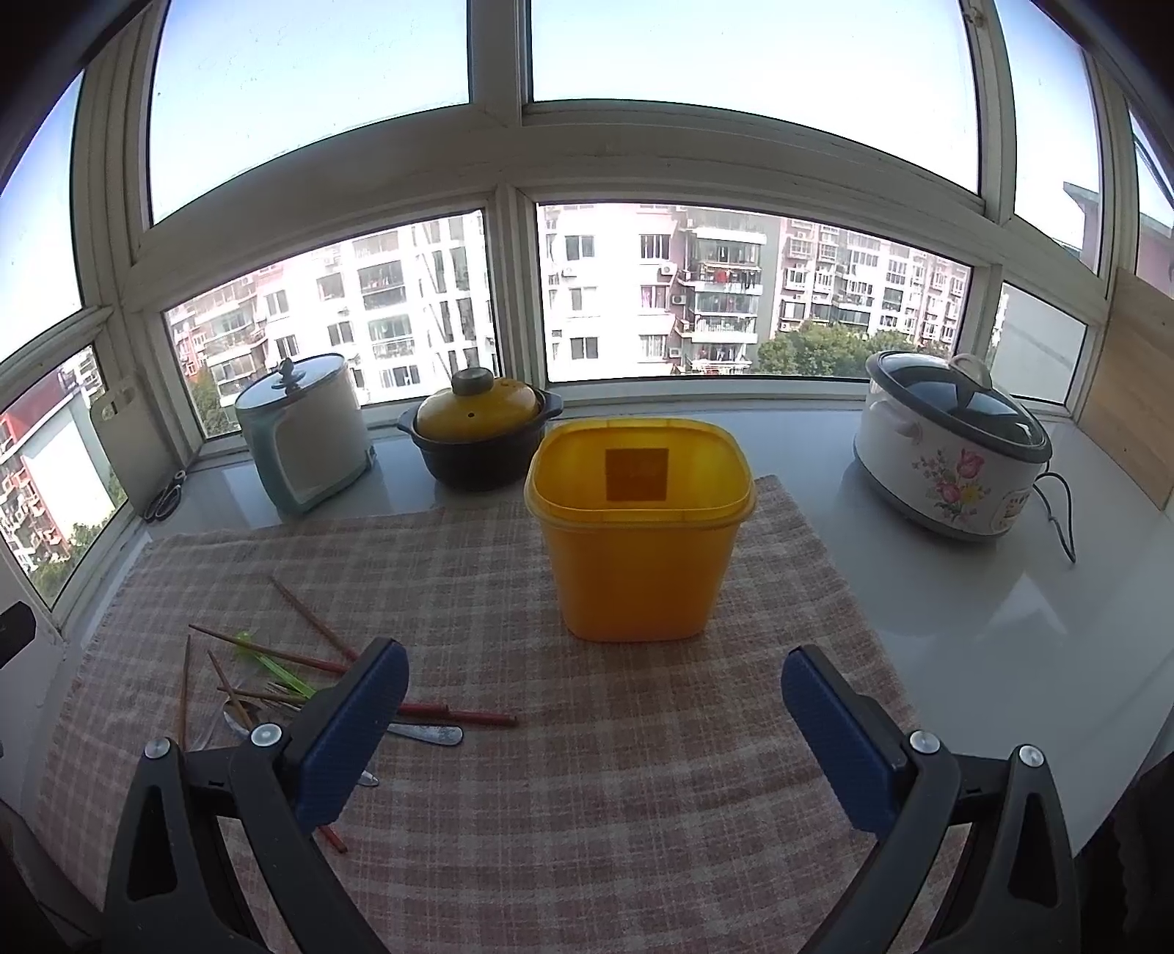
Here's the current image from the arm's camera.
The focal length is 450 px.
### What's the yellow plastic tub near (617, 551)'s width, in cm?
11.7 cm

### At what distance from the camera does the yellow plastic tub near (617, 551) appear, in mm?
267 mm

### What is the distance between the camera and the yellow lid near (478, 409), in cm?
46.9 cm

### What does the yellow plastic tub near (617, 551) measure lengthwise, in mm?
169 mm

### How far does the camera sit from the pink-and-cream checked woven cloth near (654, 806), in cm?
24.1 cm

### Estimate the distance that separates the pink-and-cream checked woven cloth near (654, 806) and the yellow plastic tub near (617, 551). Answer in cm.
16.8 cm

